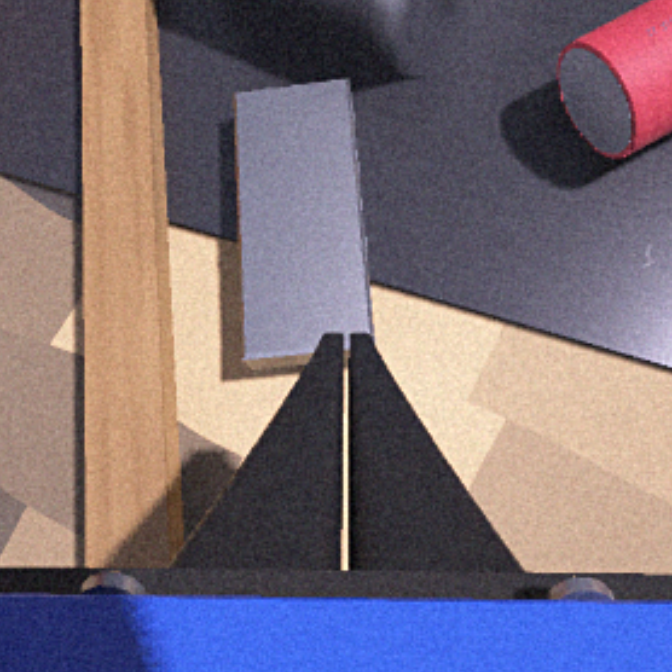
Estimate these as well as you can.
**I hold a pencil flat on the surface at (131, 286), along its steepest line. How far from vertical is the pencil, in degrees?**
90

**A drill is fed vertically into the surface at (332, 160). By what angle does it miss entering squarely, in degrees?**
0

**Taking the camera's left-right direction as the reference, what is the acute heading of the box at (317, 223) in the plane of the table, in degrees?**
86

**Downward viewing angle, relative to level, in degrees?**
73

